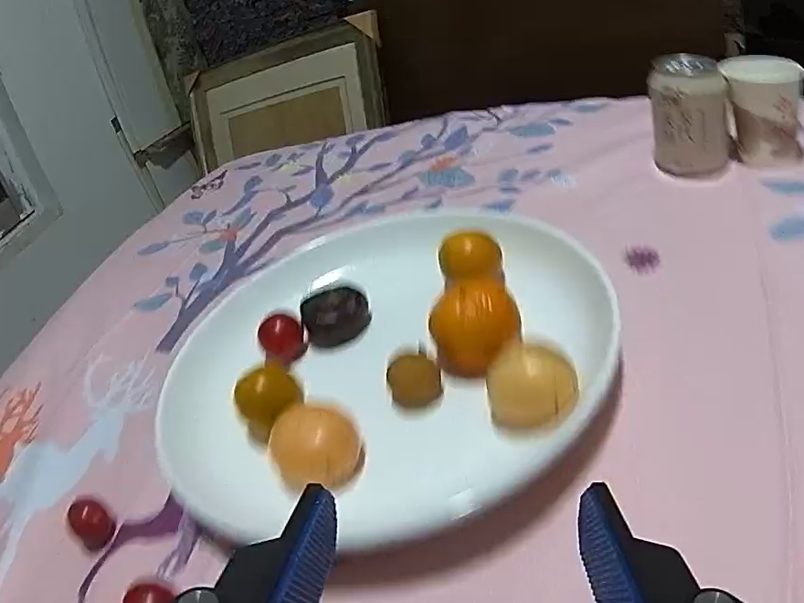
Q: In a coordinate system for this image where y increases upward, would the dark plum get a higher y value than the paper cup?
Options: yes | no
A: no
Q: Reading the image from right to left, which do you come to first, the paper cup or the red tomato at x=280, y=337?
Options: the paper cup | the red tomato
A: the paper cup
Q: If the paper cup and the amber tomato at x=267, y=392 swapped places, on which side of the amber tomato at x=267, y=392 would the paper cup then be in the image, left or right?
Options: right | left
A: left
